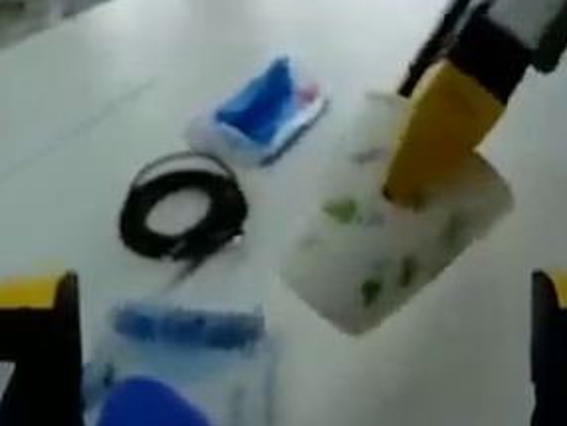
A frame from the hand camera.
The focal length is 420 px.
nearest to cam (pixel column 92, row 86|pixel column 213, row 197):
pixel column 213, row 197
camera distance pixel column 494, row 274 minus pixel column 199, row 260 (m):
-0.05
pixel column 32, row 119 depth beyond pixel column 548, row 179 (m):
0.20
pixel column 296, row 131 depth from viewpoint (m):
0.41
